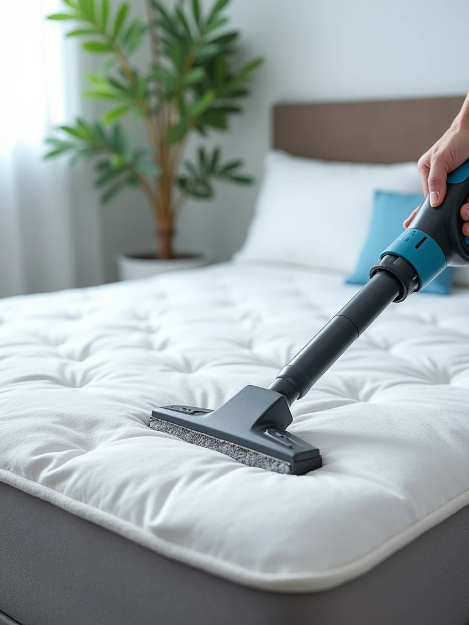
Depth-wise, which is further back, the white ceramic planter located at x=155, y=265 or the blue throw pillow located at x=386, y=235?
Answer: white ceramic planter
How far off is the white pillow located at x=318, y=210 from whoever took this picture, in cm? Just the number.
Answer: 326.2
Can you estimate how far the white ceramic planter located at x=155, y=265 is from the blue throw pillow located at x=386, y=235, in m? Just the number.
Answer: 0.955
